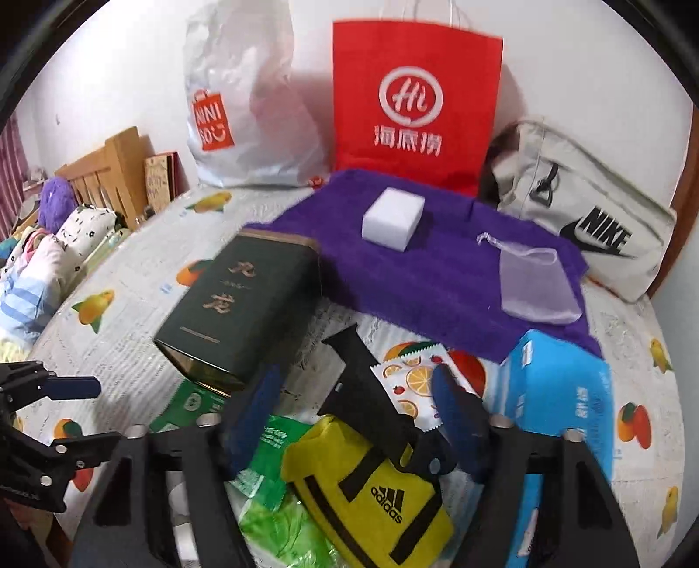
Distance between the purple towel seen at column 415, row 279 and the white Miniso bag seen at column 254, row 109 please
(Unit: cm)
about 30.1 centimeters

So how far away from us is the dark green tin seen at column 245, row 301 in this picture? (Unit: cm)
about 15.5 centimeters

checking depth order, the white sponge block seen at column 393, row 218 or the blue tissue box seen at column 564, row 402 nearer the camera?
the blue tissue box

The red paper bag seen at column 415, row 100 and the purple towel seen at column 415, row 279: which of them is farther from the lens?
the red paper bag

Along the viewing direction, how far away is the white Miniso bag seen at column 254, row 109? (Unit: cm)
about 27.2 centimeters

